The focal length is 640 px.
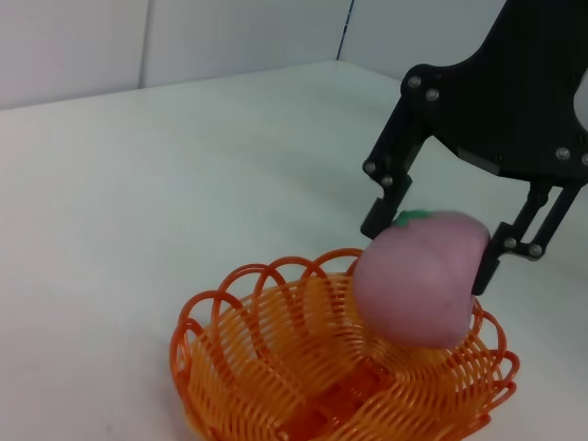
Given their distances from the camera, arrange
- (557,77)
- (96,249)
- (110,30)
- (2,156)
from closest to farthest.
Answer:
1. (557,77)
2. (96,249)
3. (2,156)
4. (110,30)

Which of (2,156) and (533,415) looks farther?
(2,156)

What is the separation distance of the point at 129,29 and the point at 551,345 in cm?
38.6

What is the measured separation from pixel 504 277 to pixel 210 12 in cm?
35.2

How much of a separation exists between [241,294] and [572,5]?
0.651 ft

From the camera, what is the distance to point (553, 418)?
0.980ft

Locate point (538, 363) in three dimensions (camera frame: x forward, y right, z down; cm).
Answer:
(33.6, 12.7, 7.4)

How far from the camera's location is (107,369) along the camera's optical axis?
0.264m

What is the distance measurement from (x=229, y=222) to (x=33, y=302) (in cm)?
13.5

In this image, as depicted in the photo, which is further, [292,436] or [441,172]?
[441,172]

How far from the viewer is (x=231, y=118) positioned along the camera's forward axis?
0.556 meters

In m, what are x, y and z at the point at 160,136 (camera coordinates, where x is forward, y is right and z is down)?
(0.488, -0.100, -0.063)

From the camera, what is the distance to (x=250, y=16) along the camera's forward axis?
637 millimetres

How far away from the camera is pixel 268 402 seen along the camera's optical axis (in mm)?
255

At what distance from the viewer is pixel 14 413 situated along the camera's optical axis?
236 millimetres

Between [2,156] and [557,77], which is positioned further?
[2,156]

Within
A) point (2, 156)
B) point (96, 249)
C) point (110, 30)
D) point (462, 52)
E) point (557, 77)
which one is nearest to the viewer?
point (557, 77)

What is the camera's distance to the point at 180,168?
447 millimetres

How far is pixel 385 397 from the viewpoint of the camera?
0.273 meters

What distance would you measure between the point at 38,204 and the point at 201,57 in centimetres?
28.6

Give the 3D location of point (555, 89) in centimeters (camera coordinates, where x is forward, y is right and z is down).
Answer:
(22.3, 8.9, -4.5)

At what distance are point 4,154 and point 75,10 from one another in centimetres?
12.8

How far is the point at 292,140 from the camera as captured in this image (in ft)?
1.781
